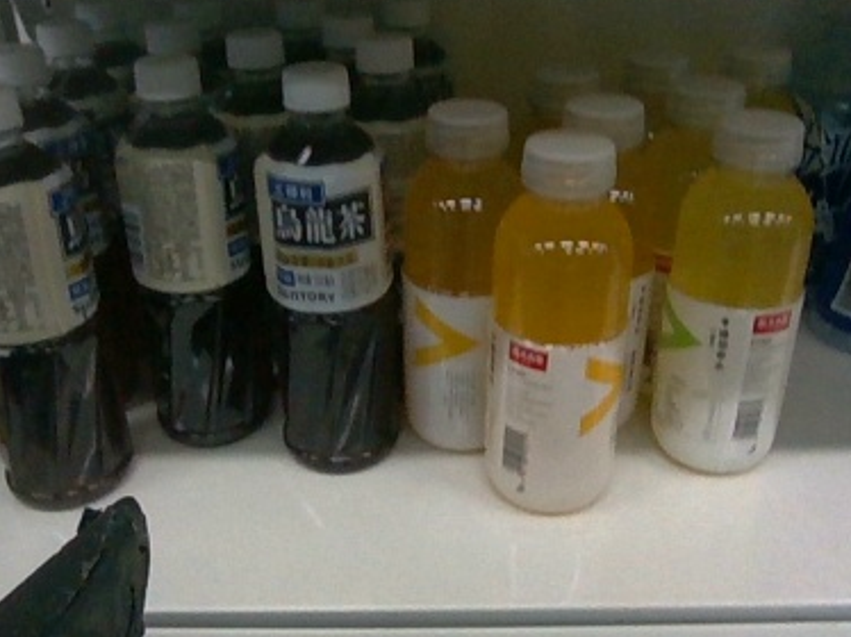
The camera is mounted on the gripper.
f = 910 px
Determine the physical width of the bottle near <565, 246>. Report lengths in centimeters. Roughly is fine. 6 cm
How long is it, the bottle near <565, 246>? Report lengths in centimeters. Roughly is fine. 19 cm
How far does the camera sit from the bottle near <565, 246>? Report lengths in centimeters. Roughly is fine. 39 cm
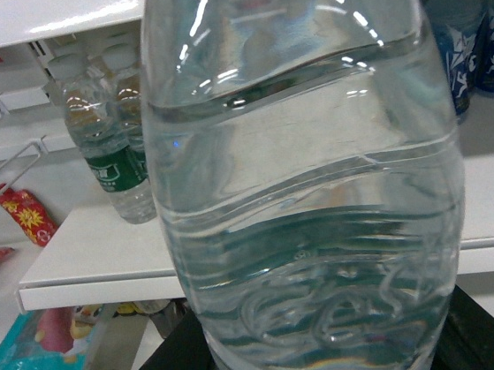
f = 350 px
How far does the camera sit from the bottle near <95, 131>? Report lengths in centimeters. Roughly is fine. 39 cm
